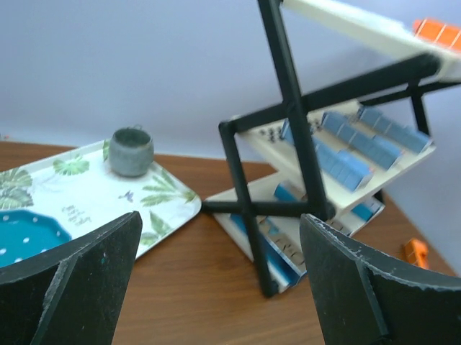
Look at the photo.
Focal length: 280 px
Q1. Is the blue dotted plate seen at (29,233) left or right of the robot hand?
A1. Going by the photo, left.

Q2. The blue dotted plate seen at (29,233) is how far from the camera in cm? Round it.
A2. Approximately 45 centimeters.

